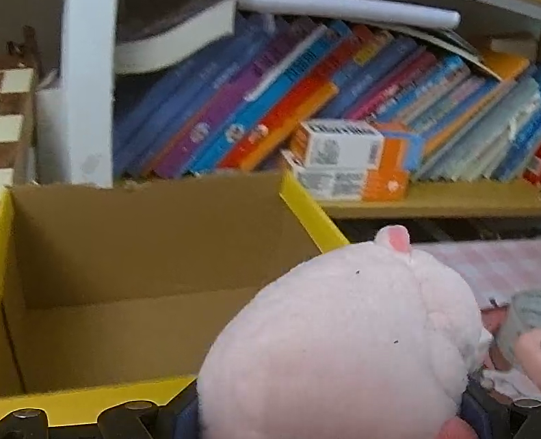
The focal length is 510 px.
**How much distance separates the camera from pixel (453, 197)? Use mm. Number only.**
625

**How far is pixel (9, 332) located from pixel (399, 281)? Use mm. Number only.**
276

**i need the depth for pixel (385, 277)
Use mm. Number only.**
132

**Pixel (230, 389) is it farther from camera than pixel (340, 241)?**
no

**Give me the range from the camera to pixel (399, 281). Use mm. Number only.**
132

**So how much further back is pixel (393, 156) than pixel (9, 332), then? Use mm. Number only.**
258

